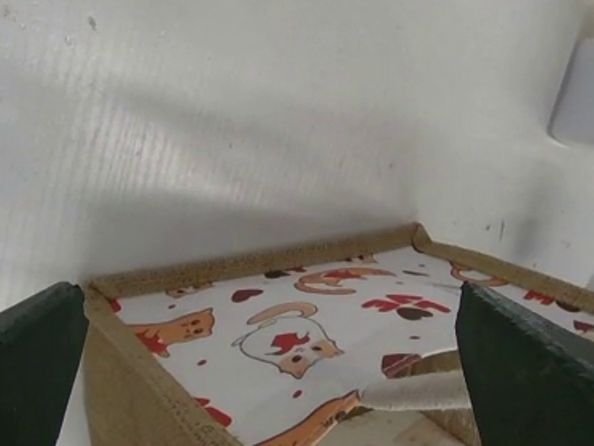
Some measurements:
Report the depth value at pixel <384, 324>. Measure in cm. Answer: 24.8 centimeters
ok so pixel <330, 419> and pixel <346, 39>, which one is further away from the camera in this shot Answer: pixel <346, 39>
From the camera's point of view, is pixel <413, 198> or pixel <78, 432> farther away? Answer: pixel <413, 198>
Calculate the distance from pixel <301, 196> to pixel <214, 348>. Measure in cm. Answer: 12.1 centimeters
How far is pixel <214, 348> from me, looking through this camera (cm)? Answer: 25.7 centimeters
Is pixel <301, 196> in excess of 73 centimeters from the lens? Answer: no
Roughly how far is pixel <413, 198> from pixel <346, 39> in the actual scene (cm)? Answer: 11.4 centimeters
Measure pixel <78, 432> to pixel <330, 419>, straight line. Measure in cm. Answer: 17.6 centimeters
